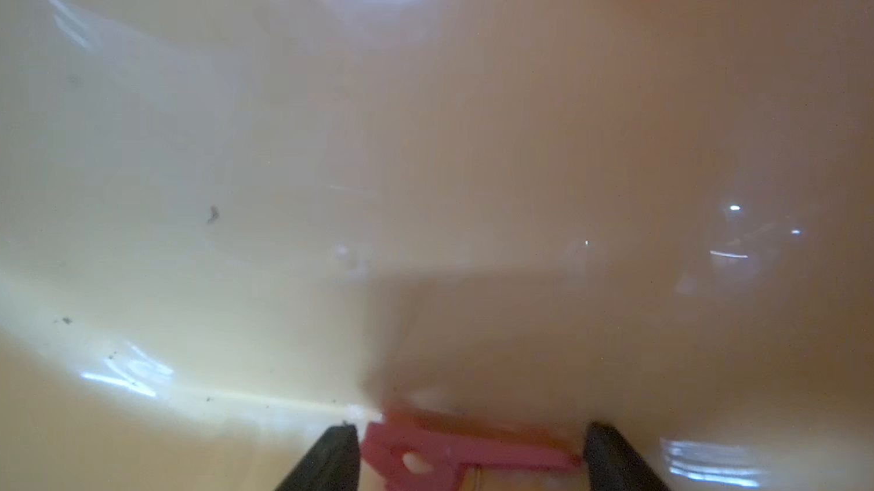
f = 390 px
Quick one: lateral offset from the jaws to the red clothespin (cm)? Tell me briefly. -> 0.5 centimeters left to line up with the red clothespin.
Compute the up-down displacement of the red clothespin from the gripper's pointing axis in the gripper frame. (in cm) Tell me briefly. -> Shift 0.5 centimeters down to line up.
